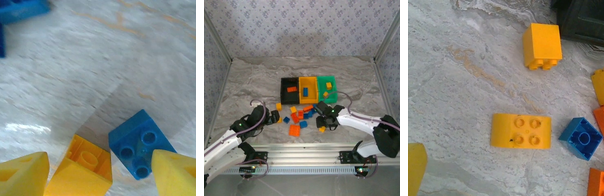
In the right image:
| the flat yellow brick at (521, 131) len | 0.061 meters |
| grip width for the flat yellow brick at (521, 131) | 0.031 meters |
| the flat yellow brick at (521, 131) range from camera | 0.185 meters |
